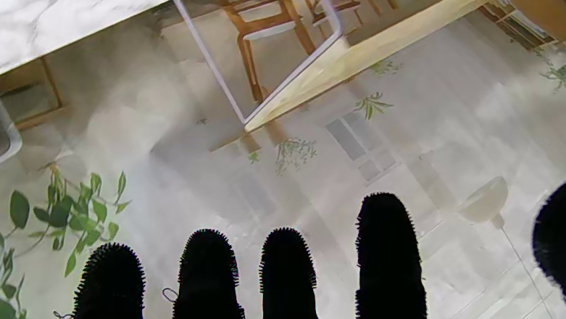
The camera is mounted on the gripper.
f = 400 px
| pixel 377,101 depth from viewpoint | 85 cm |
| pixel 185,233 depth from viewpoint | 71 cm |
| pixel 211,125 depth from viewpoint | 78 cm |
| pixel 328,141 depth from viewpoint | 80 cm |
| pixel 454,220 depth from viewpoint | 79 cm |
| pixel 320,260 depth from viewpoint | 72 cm |
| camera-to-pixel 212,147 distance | 77 cm |
